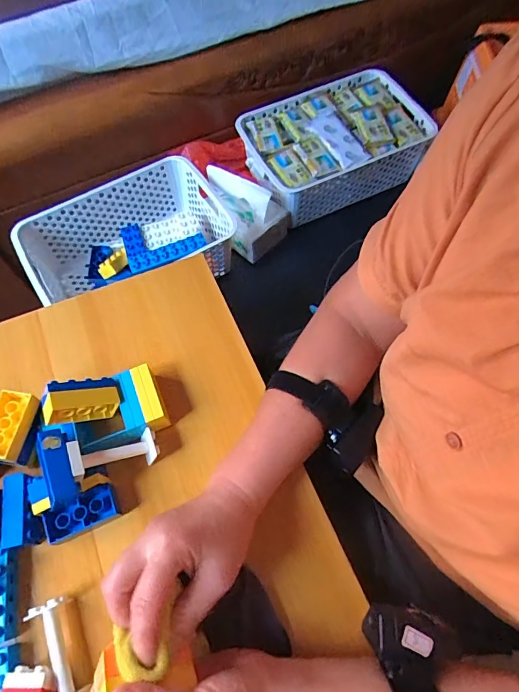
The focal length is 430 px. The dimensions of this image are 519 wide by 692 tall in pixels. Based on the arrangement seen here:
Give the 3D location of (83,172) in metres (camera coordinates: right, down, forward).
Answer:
(-0.319, -0.315, 0.779)

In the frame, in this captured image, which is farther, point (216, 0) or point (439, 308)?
point (216, 0)

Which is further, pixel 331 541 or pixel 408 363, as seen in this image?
pixel 331 541

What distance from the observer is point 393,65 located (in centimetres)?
91.2

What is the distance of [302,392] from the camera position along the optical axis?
407mm

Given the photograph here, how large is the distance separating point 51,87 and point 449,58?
804 millimetres

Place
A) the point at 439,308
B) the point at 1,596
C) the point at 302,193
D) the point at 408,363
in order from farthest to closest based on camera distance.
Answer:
the point at 302,193
the point at 1,596
the point at 408,363
the point at 439,308

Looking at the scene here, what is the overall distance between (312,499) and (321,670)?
0.140 meters

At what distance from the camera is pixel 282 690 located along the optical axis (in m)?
0.296

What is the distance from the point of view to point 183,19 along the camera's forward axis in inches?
28.89

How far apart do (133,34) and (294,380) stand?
65.9 centimetres

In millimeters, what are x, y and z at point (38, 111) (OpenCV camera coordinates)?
(-373, -396, 726)

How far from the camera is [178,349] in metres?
0.497

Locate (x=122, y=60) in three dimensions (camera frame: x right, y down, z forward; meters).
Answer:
(-0.232, -0.483, 0.729)

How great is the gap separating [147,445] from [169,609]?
15.8 centimetres

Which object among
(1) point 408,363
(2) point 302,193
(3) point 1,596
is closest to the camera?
(1) point 408,363

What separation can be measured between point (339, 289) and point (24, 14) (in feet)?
2.185

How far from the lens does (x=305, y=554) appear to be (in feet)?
1.315

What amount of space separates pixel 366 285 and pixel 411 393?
115mm

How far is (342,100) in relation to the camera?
83.0 cm

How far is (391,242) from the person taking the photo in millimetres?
349

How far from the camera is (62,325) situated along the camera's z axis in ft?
1.655

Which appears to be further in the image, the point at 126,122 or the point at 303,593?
the point at 126,122
